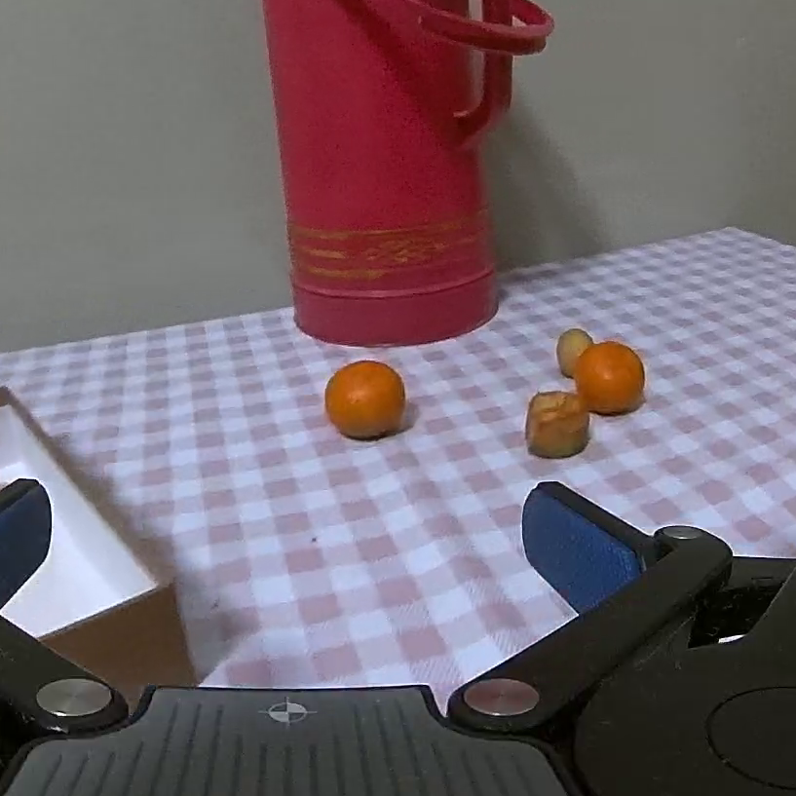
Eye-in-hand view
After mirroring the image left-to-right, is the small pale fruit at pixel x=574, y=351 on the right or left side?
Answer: Left.
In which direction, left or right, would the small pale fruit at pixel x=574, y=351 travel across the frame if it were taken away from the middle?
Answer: Right.
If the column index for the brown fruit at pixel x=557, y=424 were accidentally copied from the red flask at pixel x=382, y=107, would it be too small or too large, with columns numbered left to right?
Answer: Too small.
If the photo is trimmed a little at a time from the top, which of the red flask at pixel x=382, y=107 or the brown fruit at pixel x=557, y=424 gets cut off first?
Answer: The red flask.
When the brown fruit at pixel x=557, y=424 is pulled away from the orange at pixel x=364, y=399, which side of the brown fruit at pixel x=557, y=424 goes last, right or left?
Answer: Left.
